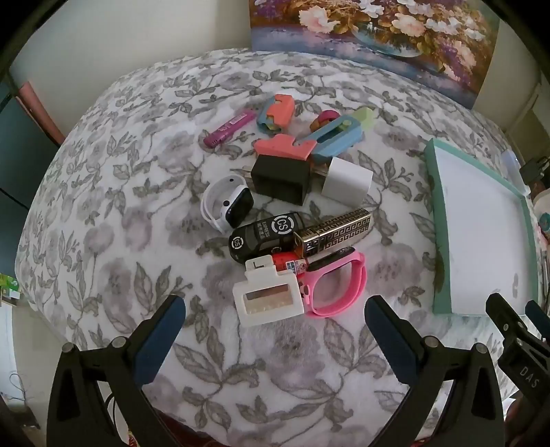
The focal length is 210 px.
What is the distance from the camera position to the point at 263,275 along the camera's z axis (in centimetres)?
16.1

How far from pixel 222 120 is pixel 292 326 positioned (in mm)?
276

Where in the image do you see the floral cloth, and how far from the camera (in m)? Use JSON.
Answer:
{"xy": [113, 213], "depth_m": 0.223}

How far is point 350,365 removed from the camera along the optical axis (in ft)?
0.521

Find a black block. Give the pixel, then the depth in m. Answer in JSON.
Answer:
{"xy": [281, 179], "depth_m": 0.182}

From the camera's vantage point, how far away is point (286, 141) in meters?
0.208

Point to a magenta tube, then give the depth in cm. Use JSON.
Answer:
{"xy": [228, 129], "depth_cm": 24.7}

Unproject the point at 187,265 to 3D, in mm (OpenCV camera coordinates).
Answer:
(-87, 29, 198)

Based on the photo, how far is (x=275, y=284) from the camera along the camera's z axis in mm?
159

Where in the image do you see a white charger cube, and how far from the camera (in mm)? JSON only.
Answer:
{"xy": [348, 184], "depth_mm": 182}

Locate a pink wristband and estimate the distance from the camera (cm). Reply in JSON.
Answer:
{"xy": [339, 285], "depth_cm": 18.6}

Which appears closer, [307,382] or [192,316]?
[307,382]

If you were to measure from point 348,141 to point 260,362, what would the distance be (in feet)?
0.746

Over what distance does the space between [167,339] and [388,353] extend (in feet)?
0.340

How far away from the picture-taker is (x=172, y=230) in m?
0.211

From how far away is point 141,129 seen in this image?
276 mm

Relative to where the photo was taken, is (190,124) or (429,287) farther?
(190,124)

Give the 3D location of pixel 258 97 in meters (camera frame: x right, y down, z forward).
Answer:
(-0.024, -0.211, 0.270)

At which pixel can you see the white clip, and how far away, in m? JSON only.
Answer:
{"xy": [268, 298], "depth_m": 0.160}

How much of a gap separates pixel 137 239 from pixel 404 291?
0.297m

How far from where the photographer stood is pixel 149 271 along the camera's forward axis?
0.645 feet

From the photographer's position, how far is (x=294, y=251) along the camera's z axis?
18.2 centimetres

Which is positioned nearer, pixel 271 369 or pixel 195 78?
pixel 271 369
